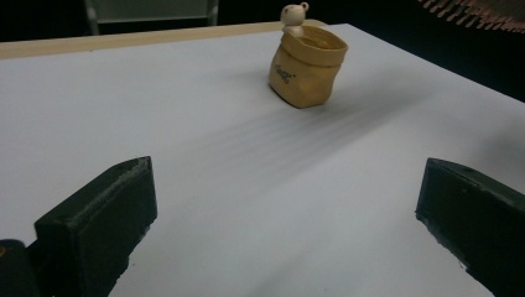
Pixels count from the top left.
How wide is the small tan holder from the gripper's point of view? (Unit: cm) 7.5 centimeters
